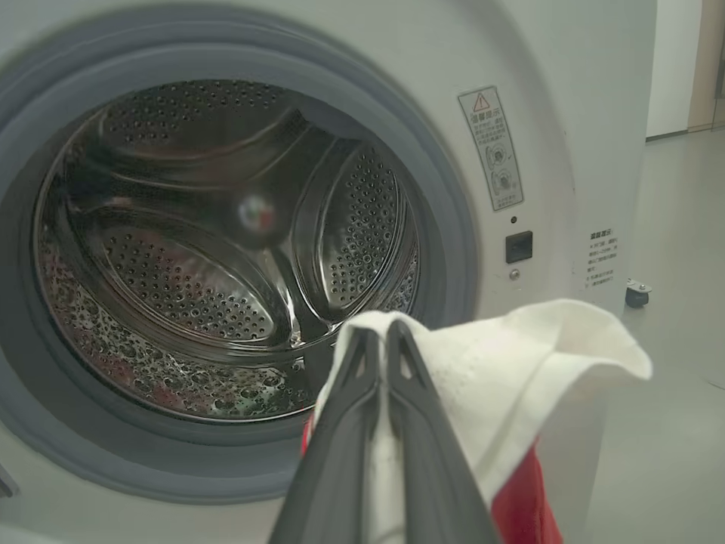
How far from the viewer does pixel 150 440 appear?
0.899 feet

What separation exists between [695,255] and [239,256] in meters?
1.299

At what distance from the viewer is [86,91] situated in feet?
0.584

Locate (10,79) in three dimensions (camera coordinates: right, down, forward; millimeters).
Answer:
(-158, -87, 167)

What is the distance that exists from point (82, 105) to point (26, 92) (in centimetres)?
2.2

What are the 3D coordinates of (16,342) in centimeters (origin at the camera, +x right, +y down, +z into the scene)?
(-20.5, 4.2, 21.7)

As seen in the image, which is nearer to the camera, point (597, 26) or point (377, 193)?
point (597, 26)

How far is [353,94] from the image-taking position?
0.709ft

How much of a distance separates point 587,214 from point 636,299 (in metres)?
0.854

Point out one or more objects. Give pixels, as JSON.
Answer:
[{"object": "steel drum", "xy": [195, 249]}]

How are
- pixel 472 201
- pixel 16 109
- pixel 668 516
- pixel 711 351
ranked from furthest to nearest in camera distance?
1. pixel 711 351
2. pixel 668 516
3. pixel 472 201
4. pixel 16 109

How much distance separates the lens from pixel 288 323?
60.2 cm

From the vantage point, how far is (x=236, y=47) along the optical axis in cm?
19.1

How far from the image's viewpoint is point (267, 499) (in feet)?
0.937

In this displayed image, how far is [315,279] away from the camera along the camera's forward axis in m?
0.591

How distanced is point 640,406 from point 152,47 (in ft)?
2.797

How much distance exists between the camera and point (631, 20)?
8.42 inches
